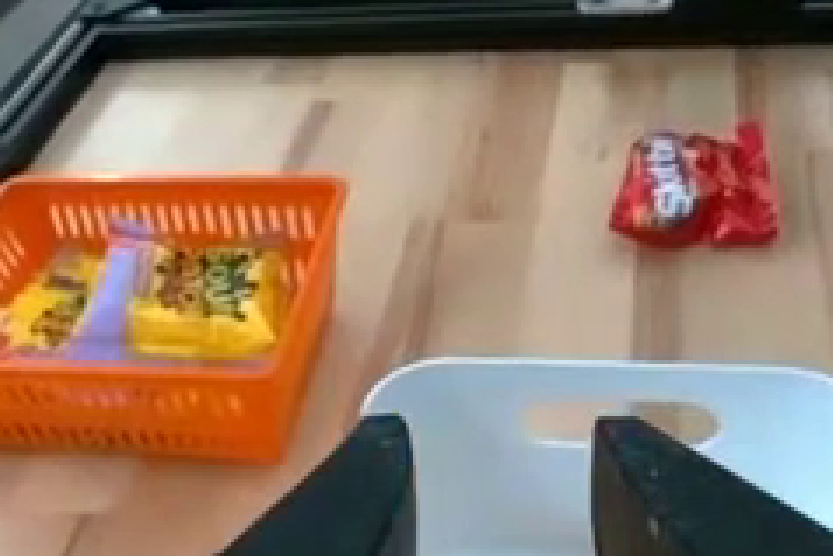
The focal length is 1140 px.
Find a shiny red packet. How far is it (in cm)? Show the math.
Pixel: (698, 180)
Endpoints: (619, 189), (770, 182)
Span in pixels = √((770 - 619)² + (189 - 182)²) = 151 px
Actual span ≈ 6.3 cm
Depth = focal length · actual span / span in pixels = 1140 · 6.3 / 151 = 47.6 cm
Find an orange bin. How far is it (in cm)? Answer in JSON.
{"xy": [47, 407], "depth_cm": 40.5}
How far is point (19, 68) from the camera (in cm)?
255.0
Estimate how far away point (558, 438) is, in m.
0.339
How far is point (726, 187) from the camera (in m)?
0.475
